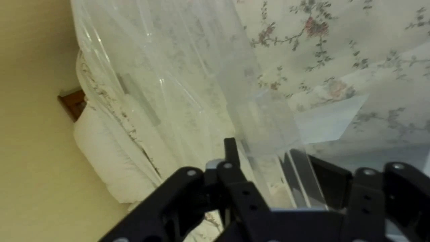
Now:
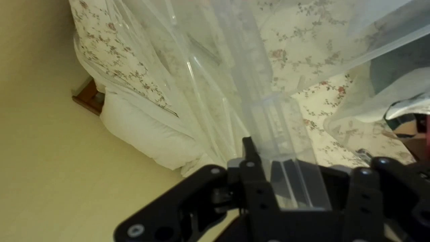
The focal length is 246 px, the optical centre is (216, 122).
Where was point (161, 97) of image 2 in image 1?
[133, 129]
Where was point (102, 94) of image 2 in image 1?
[85, 105]
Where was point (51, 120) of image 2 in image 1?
[26, 110]
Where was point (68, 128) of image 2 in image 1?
[39, 124]
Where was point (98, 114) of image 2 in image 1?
[73, 121]
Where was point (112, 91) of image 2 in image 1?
[92, 106]
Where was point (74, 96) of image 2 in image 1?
[59, 96]
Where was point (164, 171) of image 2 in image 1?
[112, 201]
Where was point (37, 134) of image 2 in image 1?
[5, 119]
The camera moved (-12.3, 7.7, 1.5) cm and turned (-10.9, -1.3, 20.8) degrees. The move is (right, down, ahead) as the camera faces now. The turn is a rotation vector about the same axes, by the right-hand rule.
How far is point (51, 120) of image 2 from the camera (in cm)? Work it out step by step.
Match in image 1: (26, 110)
Lens distortion: small
Without the rotation = (26, 110) rotated by (10.9, 1.3, -20.8) degrees = (34, 131)
Disparity in x = 34 − 51 = -17 px
Pixels from centre = 34 − 216 = -182 px
Depth = (focal length × move right − pixels from centre × move ahead) / disparity = (246 × (-12.3) − (-182) × 1.5) / (-17) = (-3025.8 − (-273)) / (-17) = -2752.8 / (-17) = 161.9 cm
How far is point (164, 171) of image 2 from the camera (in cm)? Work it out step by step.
Match in image 1: (112, 201)
Lens distortion: small
Without the rotation = (112, 201) rotated by (10.9, 1.3, -20.8) degrees = (148, 181)
Disparity in x = 148 − 164 = -16 px
Pixels from centre = 148 − 216 = -68 px
Depth = (focal length × move right − pixels from centre × move ahead) / disparity = (246 × (-12.3) − (-68) × 1.5) / (-16) = (-3025.8 − (-102)) / (-16) = -2923.8 / (-16) = 182.7 cm
